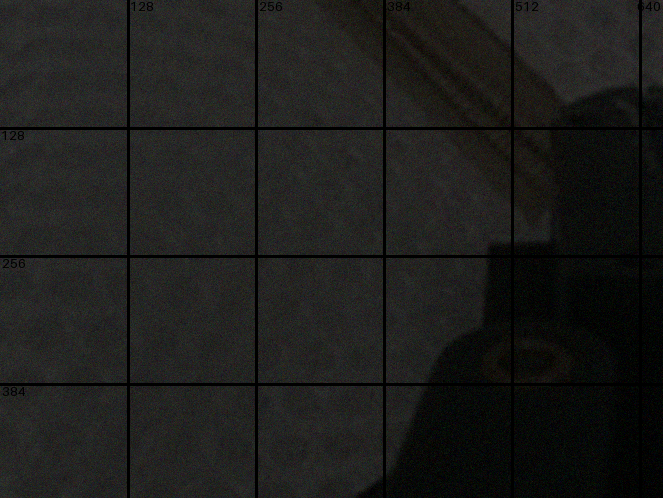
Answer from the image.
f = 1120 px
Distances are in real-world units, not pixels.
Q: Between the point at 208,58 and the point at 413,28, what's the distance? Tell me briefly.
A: Best guess: 0.8 inches.
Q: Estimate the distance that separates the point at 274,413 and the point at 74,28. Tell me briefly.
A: Roughly 1.6 inches in a straight line.
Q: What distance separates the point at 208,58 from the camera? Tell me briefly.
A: Around 4.1 inches.
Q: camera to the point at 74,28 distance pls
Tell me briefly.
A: About 4.2 inches from the camera.
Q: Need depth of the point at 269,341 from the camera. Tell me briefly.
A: The camera is 3.7 inches from the point at 269,341.
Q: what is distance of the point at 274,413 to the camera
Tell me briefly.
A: Estimated at 3.7 inches.
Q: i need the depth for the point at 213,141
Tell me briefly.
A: Its depth is about 3.9 inches.
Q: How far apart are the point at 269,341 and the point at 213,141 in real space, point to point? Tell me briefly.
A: It comes to 0.7 inches.
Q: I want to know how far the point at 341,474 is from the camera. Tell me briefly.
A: I'd say 3.7 inches.
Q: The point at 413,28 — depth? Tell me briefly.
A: Estimated at 4.3 inches.
